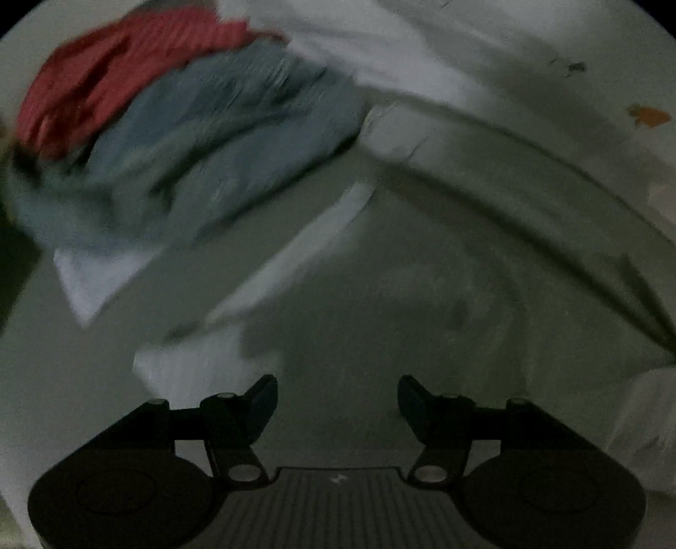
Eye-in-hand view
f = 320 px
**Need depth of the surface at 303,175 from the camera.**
approx. 27.8 cm

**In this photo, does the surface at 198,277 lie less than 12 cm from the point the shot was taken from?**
no

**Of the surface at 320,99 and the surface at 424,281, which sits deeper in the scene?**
the surface at 320,99

